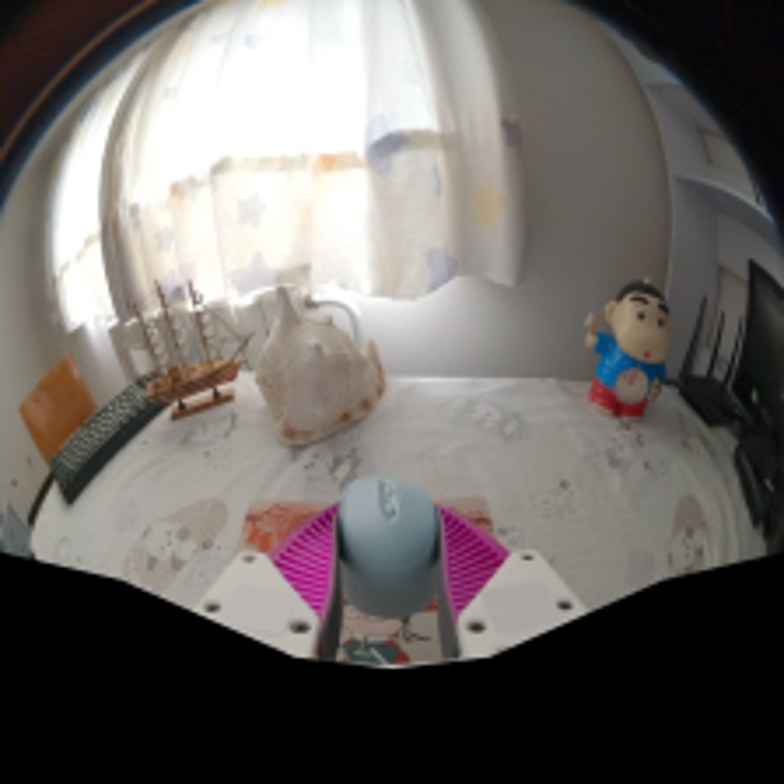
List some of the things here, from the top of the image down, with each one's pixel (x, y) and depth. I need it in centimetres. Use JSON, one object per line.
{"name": "cartoon boy figurine", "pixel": [631, 369], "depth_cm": 35.0}
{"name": "large seashell", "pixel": [309, 376], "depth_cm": 35.8}
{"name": "wooden model ship", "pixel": [190, 386], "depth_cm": 41.5}
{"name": "orange patterned mat", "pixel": [267, 523], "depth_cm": 28.7}

